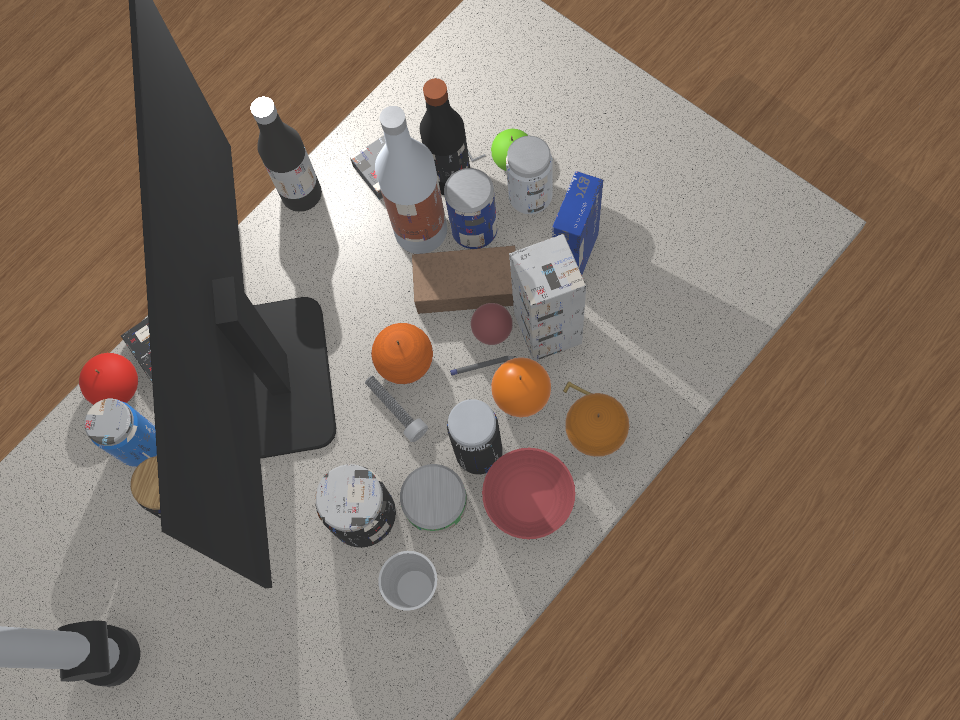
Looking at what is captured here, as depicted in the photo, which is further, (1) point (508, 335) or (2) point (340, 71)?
(2) point (340, 71)

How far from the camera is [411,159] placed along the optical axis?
4.470 ft

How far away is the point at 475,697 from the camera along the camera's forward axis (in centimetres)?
205.9

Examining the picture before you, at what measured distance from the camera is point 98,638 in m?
1.313

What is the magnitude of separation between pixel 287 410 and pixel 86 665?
1.326 ft

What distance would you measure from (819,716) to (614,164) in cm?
110.1

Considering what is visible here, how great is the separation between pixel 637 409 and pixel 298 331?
0.475 meters

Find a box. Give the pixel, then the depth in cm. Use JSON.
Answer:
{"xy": [548, 296], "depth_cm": 131.7}

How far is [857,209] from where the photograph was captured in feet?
7.663

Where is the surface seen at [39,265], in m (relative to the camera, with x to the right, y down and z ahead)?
(-0.957, -0.205, 2.409)

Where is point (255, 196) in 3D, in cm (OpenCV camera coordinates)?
(-49.2, -35.9, 243.3)

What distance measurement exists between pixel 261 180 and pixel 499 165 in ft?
3.329

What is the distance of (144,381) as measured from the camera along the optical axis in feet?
5.024

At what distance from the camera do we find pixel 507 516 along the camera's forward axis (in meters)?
1.431

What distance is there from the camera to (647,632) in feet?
6.821

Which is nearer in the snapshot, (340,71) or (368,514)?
(368,514)

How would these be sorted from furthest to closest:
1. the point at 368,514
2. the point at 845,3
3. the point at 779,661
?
the point at 845,3 > the point at 779,661 > the point at 368,514

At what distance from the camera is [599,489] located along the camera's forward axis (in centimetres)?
144.3
